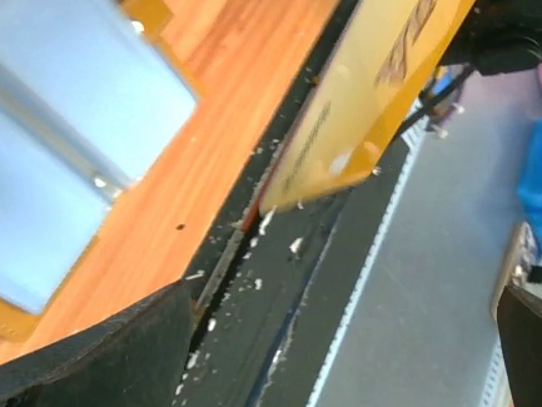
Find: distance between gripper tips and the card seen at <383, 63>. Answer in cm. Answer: 6.2 cm
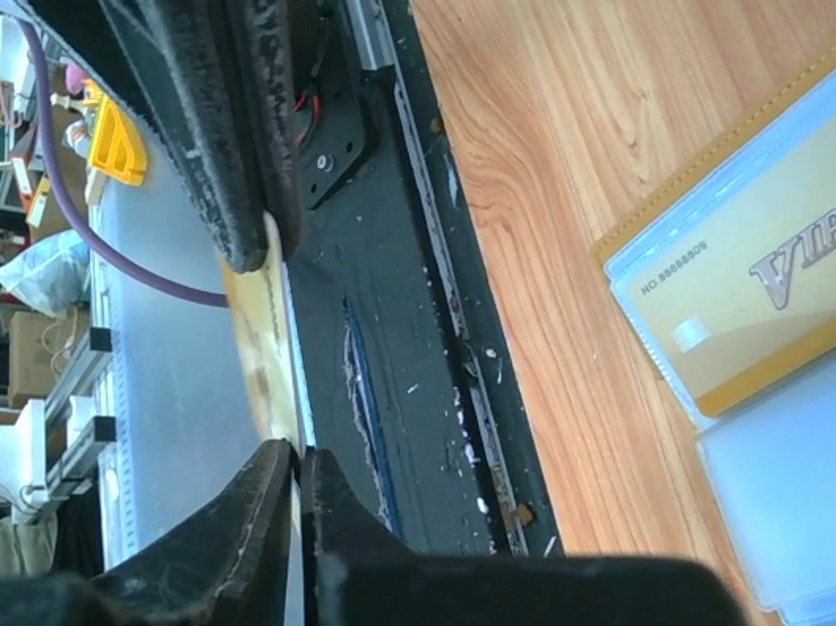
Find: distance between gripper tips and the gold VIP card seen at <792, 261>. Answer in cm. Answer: 15.4 cm
